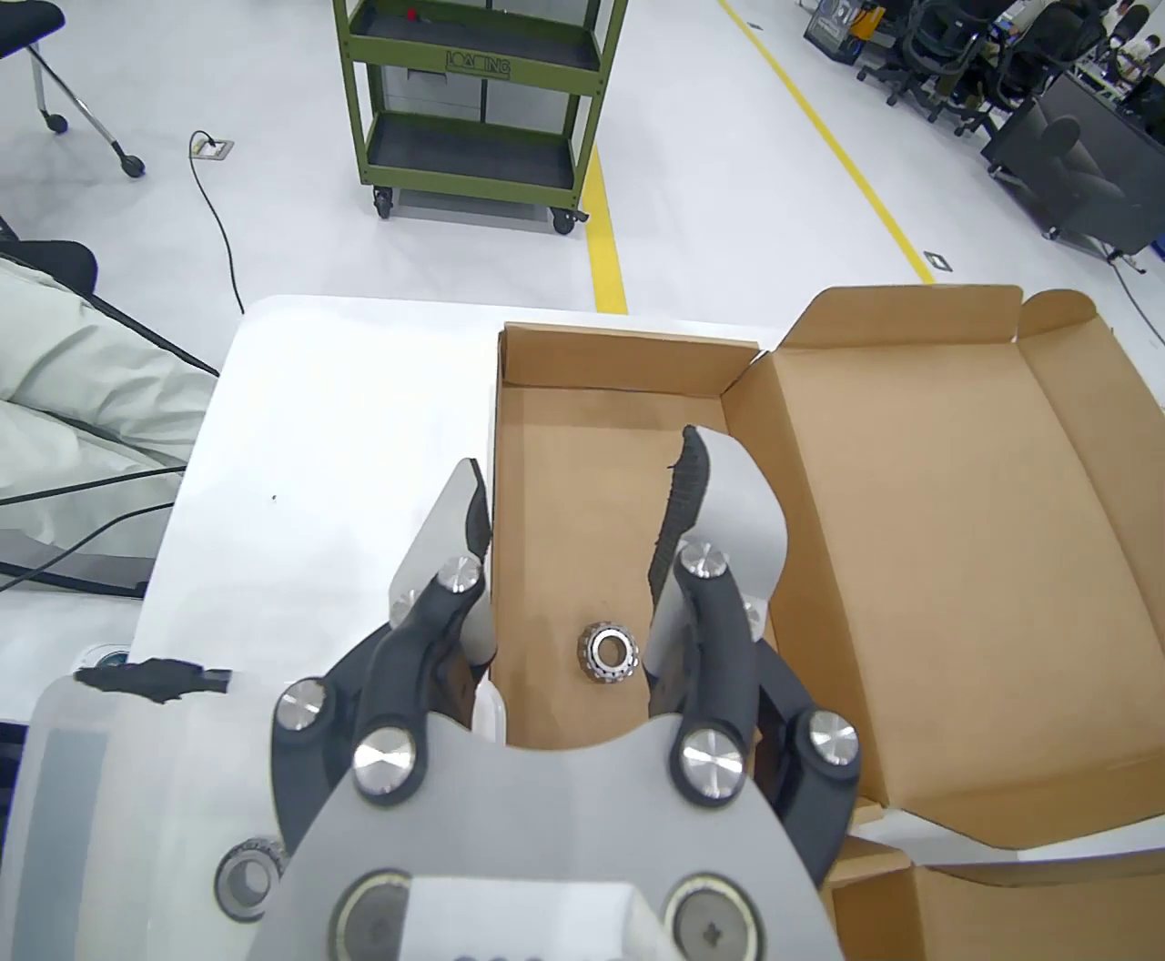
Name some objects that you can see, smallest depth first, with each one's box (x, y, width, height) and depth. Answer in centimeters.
metal roller bearing: [214, 837, 72, 86]; 20.5 cm
open cardboard box: [492, 285, 673, 562]; 27.9 cm
metal roller bearing: [578, 622, 62, 61]; 28.5 cm
green metal cart: [333, 0, 294, 235]; 127.3 cm
black office chair: [856, 0, 139, 122]; 228.3 cm

